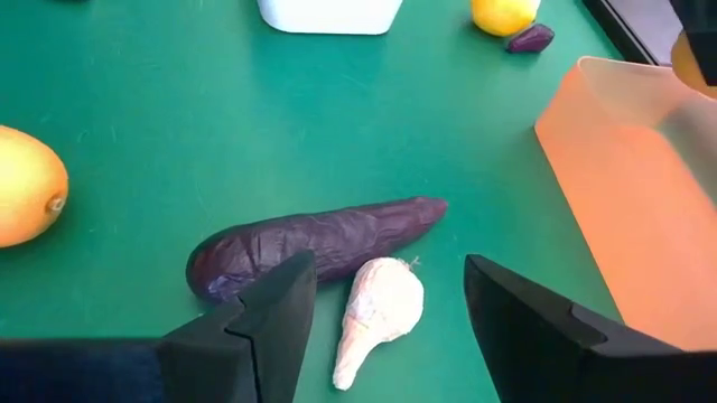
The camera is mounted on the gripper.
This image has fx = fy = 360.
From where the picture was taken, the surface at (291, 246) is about 17.5 cm away.
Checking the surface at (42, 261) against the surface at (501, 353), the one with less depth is the surface at (501, 353).
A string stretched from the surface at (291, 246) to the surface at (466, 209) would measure 14.1 cm.
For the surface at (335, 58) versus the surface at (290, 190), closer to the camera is the surface at (290, 190).
